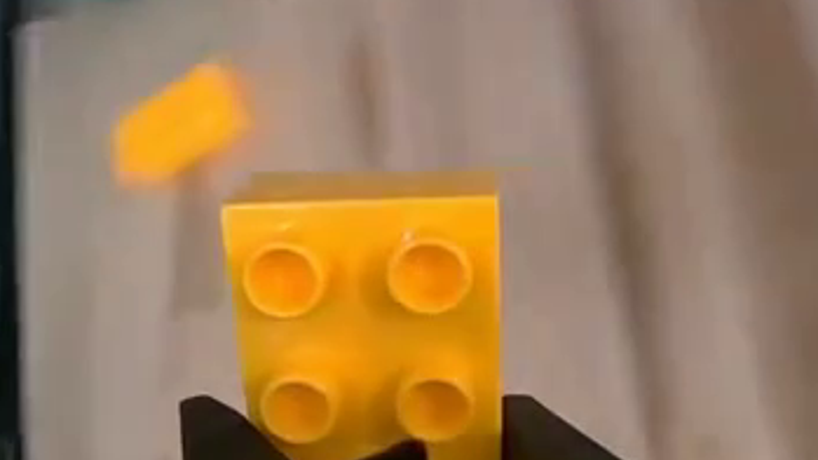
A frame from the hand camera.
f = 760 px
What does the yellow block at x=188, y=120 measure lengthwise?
about 69mm
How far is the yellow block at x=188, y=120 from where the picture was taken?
about 357mm
